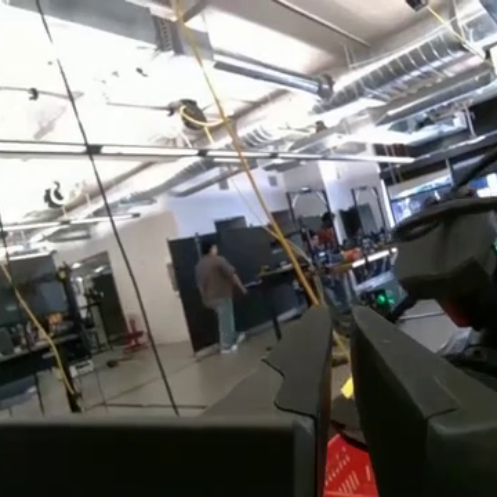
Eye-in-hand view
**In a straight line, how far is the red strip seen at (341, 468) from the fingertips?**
Around 0.355 m, I'd say.

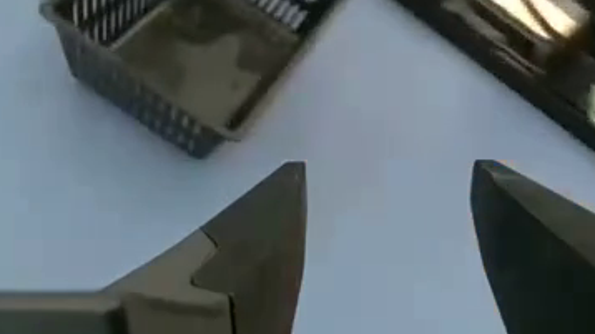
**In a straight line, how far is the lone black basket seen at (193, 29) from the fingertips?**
Around 0.263 m, I'd say.

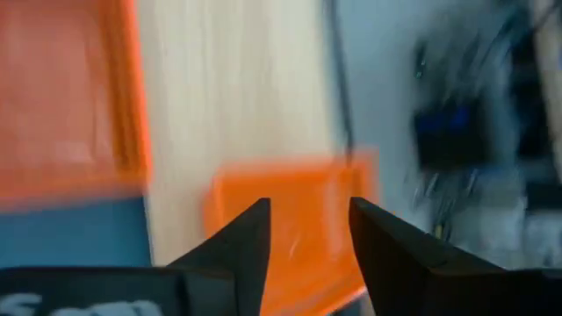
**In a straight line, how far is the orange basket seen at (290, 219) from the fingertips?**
Around 0.179 m, I'd say.

